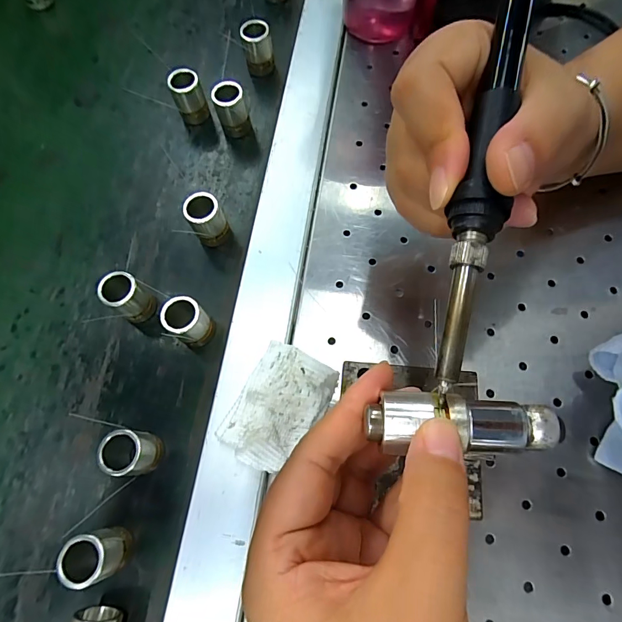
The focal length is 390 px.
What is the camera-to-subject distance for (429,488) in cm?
11.1

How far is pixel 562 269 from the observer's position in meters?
0.260

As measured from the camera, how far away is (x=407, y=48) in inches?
13.65

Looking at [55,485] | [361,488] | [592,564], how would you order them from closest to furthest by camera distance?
1. [361,488]
2. [592,564]
3. [55,485]

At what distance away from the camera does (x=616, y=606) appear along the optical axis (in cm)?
18.6

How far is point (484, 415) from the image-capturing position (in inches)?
5.38

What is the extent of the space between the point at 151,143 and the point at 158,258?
0.342 ft

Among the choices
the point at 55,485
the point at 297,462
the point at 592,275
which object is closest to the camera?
the point at 297,462

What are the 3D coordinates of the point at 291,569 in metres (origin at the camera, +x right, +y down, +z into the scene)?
(-0.006, 0.080, 0.117)

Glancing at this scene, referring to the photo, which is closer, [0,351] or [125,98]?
[0,351]

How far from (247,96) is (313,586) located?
34.3 cm

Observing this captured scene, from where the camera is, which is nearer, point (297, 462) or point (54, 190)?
point (297, 462)

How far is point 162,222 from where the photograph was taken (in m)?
0.292

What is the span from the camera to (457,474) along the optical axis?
0.373ft

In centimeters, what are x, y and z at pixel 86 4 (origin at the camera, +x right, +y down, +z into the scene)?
(-21.5, -29.4, 40.7)

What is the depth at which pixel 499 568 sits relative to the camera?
197mm

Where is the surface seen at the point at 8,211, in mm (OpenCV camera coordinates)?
(-222, -72, 304)

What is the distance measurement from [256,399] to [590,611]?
0.672 ft

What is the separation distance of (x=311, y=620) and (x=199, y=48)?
41.6 centimetres

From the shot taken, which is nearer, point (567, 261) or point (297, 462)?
point (297, 462)

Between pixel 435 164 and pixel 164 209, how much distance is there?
215 millimetres

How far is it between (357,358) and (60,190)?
28.8 cm

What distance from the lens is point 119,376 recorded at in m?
0.251
